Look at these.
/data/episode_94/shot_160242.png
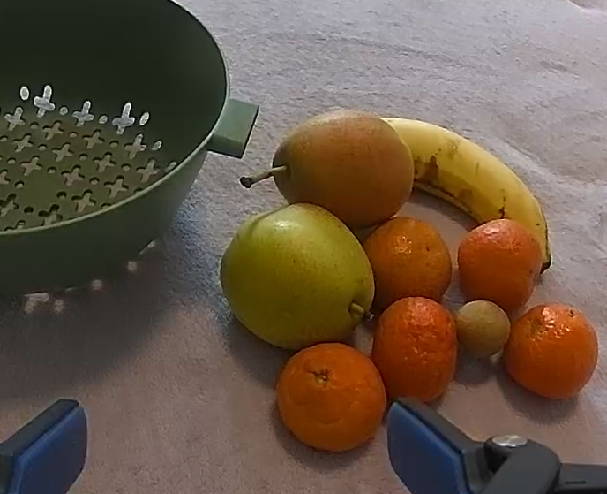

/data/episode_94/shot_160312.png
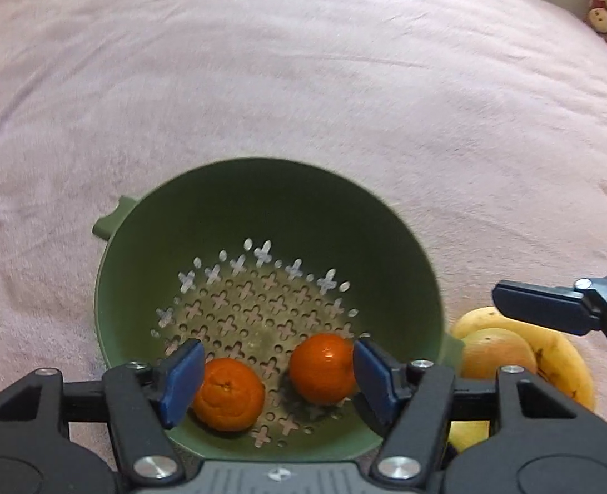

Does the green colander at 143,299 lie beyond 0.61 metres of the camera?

no

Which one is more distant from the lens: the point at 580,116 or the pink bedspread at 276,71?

the point at 580,116

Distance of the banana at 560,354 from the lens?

0.280 metres

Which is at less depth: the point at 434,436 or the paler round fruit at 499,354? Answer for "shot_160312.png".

the point at 434,436

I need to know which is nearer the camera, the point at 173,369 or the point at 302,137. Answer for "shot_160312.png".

the point at 173,369

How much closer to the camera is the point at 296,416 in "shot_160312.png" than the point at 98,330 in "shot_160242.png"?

0.039 metres

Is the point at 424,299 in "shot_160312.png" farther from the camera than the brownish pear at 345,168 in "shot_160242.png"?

no

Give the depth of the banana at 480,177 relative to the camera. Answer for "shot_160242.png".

0.357 metres

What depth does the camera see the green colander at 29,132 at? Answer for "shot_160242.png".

0.370 metres

